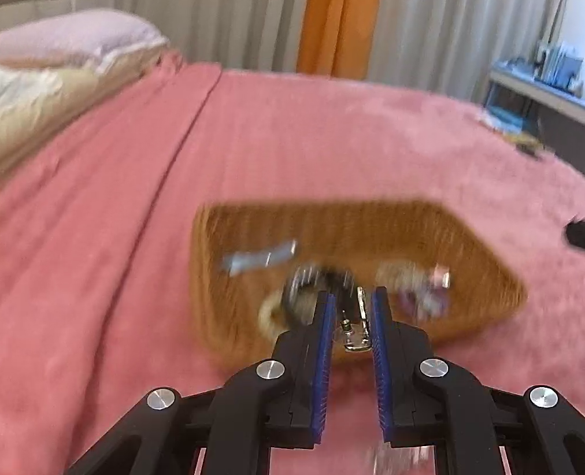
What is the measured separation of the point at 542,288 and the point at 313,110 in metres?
0.713

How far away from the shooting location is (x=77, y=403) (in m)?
0.200

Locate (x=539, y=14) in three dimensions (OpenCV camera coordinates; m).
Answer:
(1.644, -1.549, 1.655)

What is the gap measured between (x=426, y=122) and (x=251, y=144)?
0.570 m

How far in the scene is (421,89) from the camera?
197.2 cm

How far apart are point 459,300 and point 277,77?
118.8cm

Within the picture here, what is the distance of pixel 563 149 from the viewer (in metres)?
1.690

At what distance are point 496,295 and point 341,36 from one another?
1.880m

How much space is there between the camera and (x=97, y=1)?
1.493 meters

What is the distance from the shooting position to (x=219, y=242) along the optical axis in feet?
1.144

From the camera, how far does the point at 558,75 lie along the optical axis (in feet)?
5.371

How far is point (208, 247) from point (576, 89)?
2.465 metres

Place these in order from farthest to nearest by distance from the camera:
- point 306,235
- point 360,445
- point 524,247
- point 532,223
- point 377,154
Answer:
point 377,154 > point 532,223 > point 524,247 > point 306,235 > point 360,445

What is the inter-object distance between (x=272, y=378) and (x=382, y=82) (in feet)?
7.138

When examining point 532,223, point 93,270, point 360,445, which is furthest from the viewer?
point 532,223

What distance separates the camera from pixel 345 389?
0.256 metres

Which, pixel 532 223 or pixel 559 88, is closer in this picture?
pixel 532 223

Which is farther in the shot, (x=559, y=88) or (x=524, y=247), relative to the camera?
(x=559, y=88)

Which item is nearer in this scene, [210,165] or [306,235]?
[306,235]

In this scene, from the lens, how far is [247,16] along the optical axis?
163.7cm

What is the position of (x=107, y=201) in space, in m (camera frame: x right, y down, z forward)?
(-0.241, -0.042, 0.414)

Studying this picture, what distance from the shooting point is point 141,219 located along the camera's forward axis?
15.54 inches

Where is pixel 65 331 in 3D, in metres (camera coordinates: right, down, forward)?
(-0.193, 0.080, 0.246)
